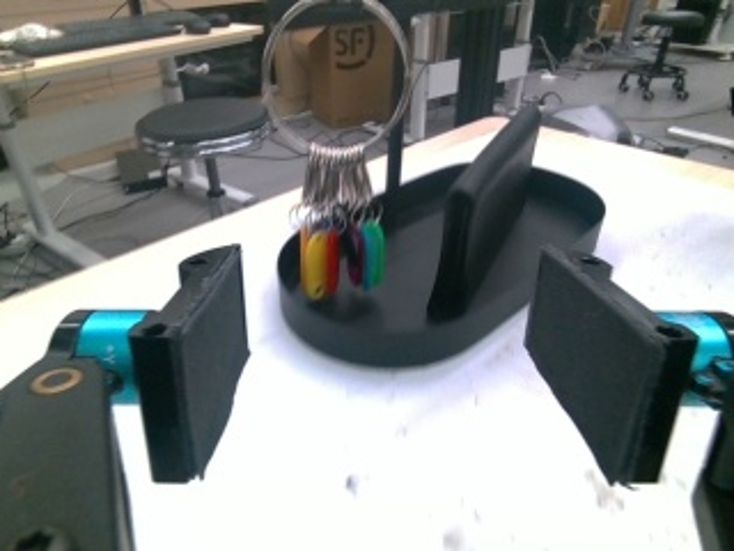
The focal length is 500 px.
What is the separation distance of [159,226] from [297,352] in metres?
1.620

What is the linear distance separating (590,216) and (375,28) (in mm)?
2335

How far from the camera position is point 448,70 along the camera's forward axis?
86.07 inches

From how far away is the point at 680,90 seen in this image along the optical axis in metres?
3.065

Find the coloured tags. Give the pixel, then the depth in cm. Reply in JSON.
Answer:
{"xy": [340, 253], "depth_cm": 33.4}

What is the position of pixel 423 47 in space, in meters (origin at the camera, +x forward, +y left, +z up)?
(2.158, -0.240, 0.987)

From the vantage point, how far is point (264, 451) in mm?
251

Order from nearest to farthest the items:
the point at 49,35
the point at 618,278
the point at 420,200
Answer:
the point at 618,278, the point at 420,200, the point at 49,35

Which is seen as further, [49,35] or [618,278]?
[49,35]

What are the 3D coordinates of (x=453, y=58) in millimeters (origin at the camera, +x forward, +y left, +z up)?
(2244, -382, 972)

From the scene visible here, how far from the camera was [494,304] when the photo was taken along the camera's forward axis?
1.014ft

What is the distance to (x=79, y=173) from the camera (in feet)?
7.073

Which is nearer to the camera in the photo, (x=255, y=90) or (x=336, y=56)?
(x=336, y=56)

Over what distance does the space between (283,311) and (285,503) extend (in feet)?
0.433

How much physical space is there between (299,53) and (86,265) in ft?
5.689

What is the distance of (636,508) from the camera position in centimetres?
22.8

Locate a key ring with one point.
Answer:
(338, 138)

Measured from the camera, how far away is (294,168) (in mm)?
2174

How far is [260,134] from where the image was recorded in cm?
111.8
